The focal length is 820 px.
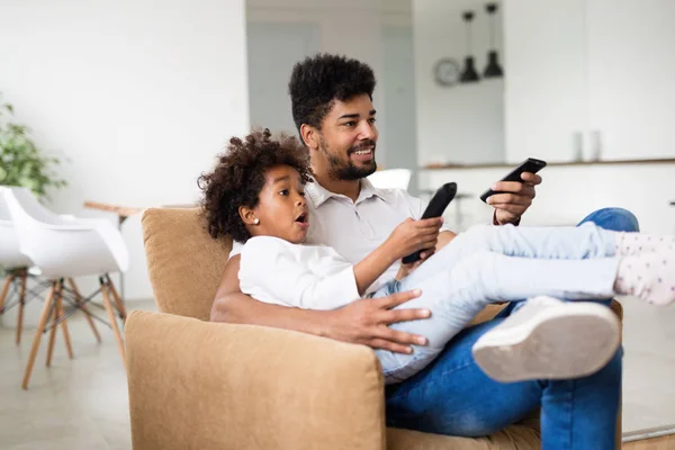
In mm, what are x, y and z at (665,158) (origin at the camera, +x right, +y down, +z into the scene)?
(2510, -512, 6273)

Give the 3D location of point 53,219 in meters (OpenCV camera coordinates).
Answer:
(-1.70, -0.03, 4.89)

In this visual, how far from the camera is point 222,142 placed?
684 centimetres

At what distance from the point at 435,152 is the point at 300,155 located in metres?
8.44

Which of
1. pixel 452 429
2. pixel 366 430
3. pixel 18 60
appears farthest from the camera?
pixel 18 60

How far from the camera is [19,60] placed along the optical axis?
628cm

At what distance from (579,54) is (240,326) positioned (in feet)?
22.7

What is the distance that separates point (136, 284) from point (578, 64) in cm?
454

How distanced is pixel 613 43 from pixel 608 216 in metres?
6.21

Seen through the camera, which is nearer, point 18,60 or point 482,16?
point 18,60

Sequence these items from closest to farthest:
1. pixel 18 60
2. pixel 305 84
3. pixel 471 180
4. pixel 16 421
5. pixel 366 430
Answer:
pixel 366 430, pixel 305 84, pixel 16 421, pixel 18 60, pixel 471 180

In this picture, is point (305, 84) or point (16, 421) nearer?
point (305, 84)

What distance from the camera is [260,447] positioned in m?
1.44

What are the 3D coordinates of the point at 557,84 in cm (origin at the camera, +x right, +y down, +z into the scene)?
(214, -136, 797)

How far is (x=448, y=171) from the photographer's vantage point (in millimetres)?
8281

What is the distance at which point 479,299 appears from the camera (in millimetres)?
1394

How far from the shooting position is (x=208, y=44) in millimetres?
6824

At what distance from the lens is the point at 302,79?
217 cm

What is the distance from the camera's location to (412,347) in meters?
1.48

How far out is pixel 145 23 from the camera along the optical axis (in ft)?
21.7

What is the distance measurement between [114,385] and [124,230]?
2.94 meters

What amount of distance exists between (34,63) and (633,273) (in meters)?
5.89

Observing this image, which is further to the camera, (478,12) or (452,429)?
(478,12)
